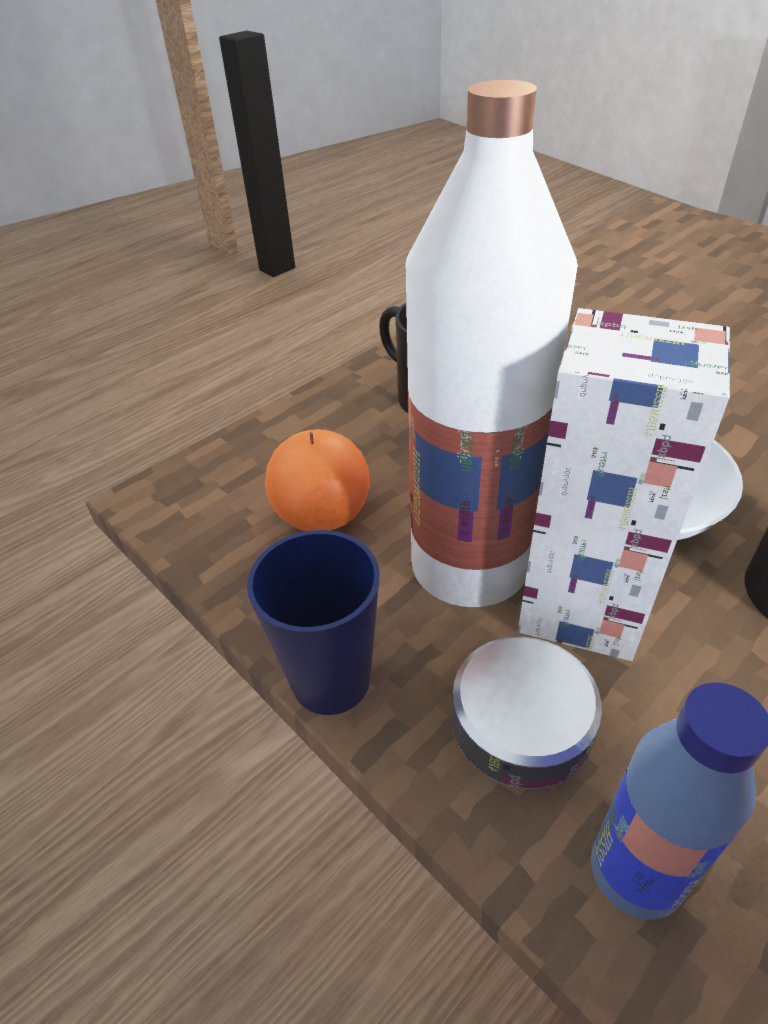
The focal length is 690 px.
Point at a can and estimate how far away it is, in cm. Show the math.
Location: (525, 712)
Endpoints: (527, 637), (527, 788)
Size in the image = 788 - 637 = 151 px
Real size ≈ 8.7 cm
Distance = focal length × real size / size in the image = 690 × 8.7 / 151 = 39.8 cm
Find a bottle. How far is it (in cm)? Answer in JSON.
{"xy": [484, 354], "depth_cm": 34.7}
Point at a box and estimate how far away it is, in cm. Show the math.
Location: (620, 473)
Endpoints: (542, 472), (692, 495)
Size in the image = √((692 - 542)² + (495 - 472)²) = 152 px
Real size ≈ 7.5 cm
Distance = focal length × real size / size in the image = 690 × 7.5 / 152 = 34.0 cm
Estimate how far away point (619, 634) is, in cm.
43.7
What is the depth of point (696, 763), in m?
0.260
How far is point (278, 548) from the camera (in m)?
0.399
